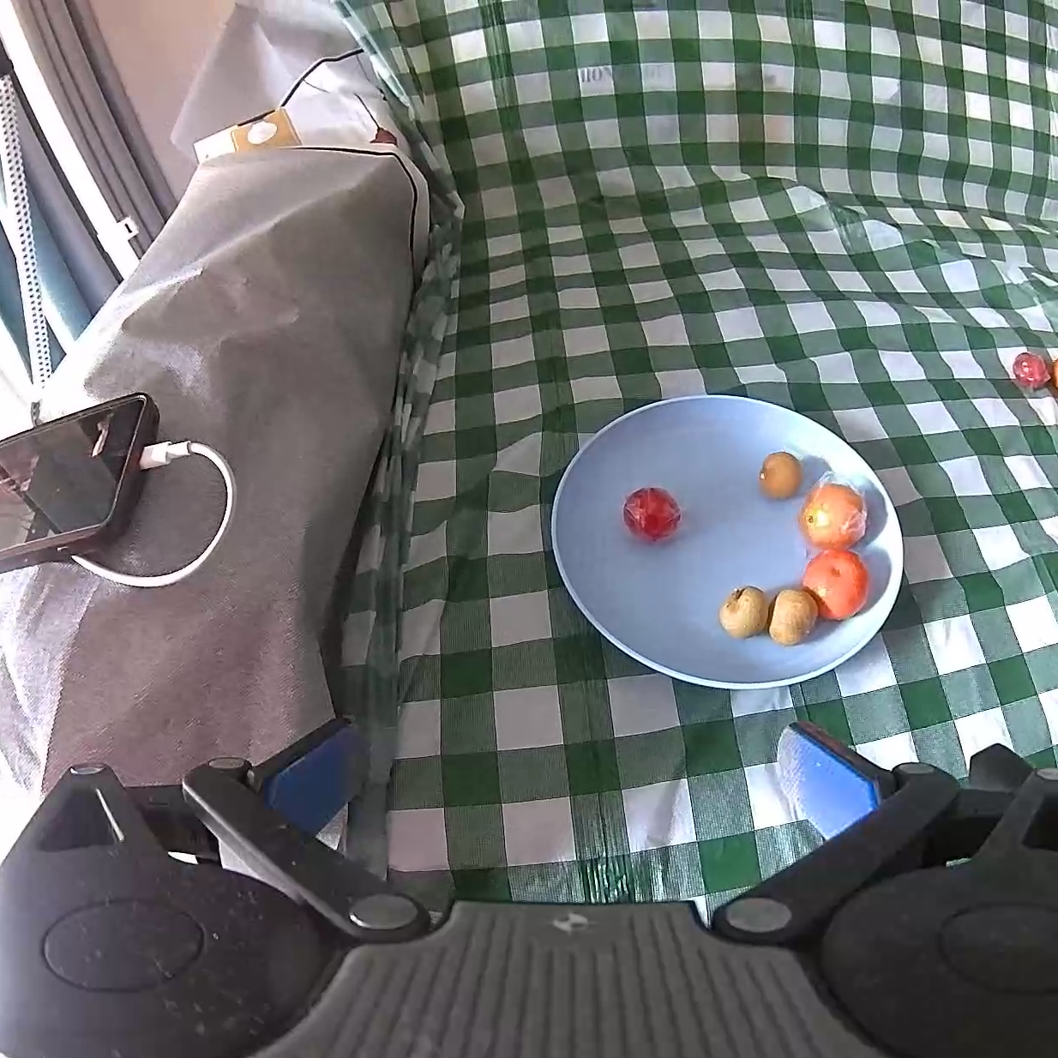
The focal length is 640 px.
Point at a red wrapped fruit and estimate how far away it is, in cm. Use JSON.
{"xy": [652, 513], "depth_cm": 34.4}
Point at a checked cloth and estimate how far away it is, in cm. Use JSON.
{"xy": [766, 258], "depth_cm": 50.2}
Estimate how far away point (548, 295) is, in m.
0.503
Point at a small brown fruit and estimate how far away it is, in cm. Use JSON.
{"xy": [780, 472], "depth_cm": 36.1}
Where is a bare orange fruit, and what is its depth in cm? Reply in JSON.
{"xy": [836, 584], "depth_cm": 31.0}
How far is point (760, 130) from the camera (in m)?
0.515
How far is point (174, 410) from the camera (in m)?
0.252
